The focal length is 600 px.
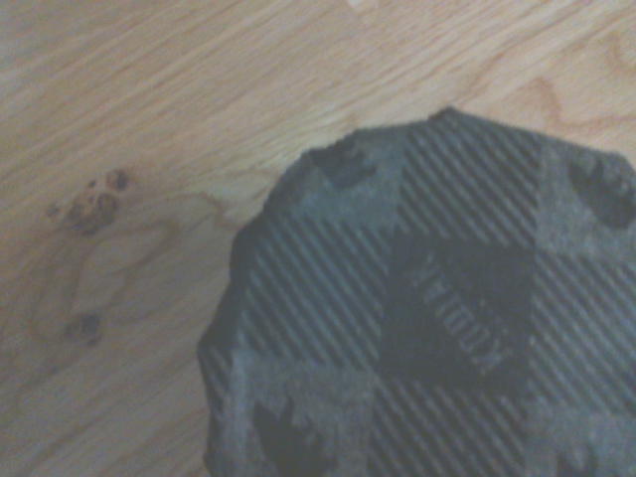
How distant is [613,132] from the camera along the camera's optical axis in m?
0.216

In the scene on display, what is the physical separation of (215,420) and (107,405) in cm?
9.8

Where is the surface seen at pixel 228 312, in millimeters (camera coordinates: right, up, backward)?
(-17, -15, -110)

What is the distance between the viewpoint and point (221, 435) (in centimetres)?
10.3

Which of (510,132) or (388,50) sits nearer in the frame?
(510,132)

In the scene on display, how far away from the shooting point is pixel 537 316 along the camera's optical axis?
10.8 centimetres

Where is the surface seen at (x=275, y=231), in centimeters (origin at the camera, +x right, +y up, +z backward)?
(-0.8, 0.0, -11.4)

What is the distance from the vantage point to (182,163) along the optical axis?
21.4 cm

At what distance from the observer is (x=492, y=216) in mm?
115

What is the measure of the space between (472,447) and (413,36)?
6.67 inches

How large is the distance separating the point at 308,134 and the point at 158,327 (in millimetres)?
84

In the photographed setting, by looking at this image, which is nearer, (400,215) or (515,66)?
(400,215)

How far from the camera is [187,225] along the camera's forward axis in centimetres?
20.6

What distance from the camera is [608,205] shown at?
116mm

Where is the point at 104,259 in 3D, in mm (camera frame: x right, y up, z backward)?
(-72, -9, -203)

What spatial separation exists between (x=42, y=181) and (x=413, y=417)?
164 millimetres

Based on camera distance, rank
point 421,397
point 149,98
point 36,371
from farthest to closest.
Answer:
point 149,98
point 36,371
point 421,397

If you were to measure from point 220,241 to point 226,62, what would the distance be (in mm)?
71

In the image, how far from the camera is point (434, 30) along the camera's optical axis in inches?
9.07

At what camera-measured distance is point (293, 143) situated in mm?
216

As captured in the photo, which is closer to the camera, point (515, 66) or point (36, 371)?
point (36, 371)

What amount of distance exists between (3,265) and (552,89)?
201 mm

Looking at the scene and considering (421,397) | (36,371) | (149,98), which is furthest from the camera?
(149,98)
